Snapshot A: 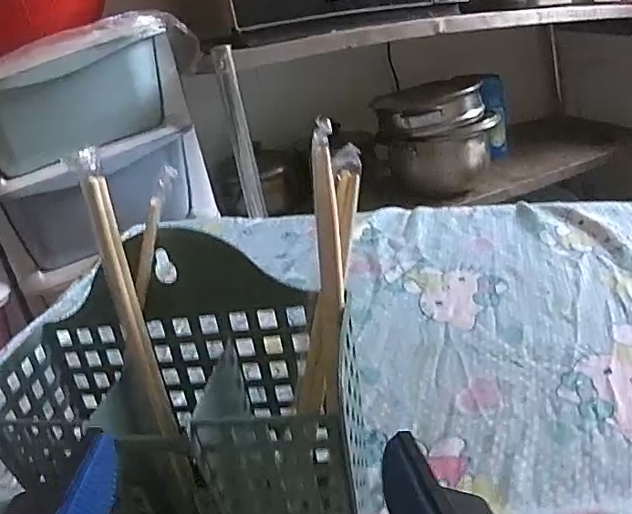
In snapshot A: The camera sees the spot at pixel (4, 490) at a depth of 13 inches.
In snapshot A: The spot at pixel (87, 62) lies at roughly 27 inches from the camera.
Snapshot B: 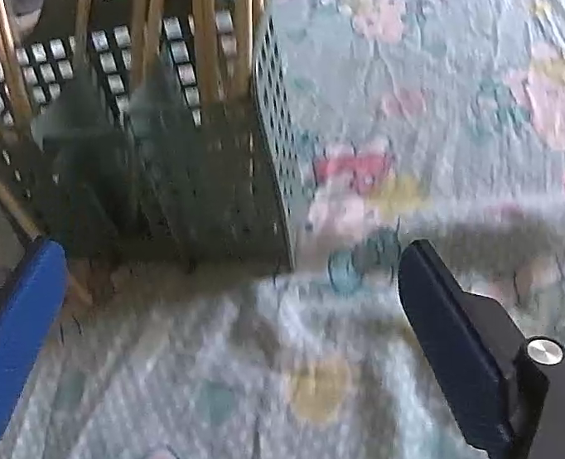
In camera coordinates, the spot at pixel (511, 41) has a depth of 14 inches.
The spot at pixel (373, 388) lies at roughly 9 inches from the camera.
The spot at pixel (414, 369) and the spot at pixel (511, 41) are 11 inches apart.
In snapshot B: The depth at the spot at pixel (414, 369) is 9 inches.
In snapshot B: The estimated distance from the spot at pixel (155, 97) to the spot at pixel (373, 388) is 7 inches.
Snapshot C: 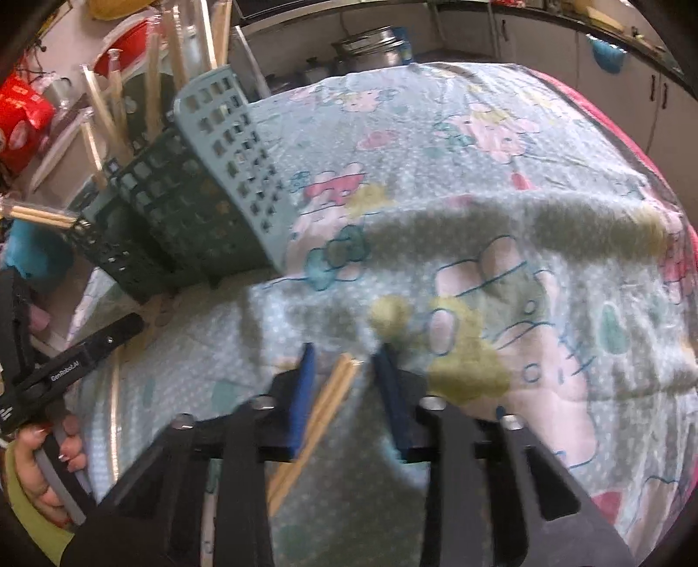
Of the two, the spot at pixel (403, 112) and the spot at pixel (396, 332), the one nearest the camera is the spot at pixel (396, 332).
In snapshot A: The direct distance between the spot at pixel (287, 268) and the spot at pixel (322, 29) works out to 18 inches.
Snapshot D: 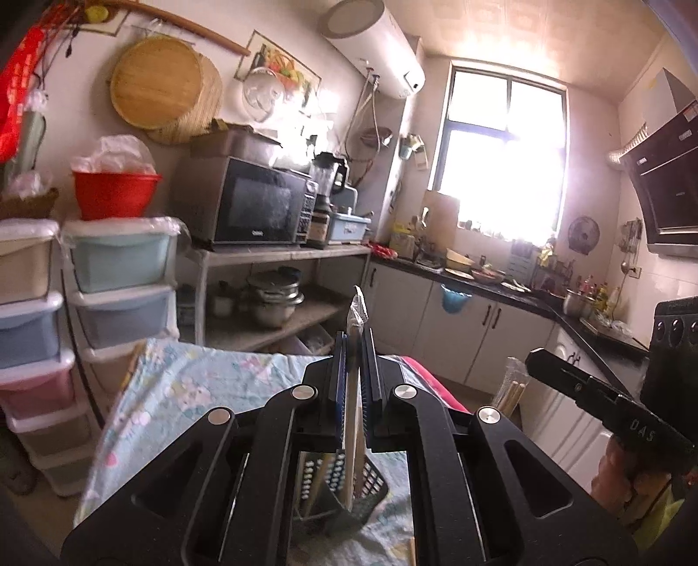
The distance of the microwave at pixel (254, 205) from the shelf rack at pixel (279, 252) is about 8 inches.
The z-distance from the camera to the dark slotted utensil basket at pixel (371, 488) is 10 inches.
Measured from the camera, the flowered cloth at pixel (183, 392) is 17 inches away.
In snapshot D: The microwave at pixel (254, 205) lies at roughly 31 inches from the camera.
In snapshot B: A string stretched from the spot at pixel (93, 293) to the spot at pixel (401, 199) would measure 7 inches.
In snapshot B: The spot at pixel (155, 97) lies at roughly 9 inches from the camera.
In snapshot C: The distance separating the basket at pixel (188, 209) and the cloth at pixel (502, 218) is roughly 7 inches.
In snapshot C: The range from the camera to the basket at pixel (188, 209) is 5 inches.
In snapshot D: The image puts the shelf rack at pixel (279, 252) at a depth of 37 inches.
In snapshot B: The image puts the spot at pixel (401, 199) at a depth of 11 inches.
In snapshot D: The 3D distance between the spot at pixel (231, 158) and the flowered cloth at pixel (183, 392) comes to 24 inches.
